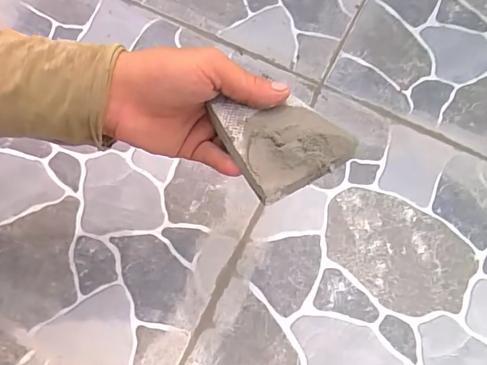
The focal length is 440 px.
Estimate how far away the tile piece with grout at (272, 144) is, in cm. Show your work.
Endpoints: (219, 95), (285, 197)
Actual size ≈ 9.0 cm
Apparent size = √((285 - 219)² + (197 - 95)²) = 121 px
Depth = focal length × actual size / apparent size = 440 × 9.0 / 121 = 32.7 cm
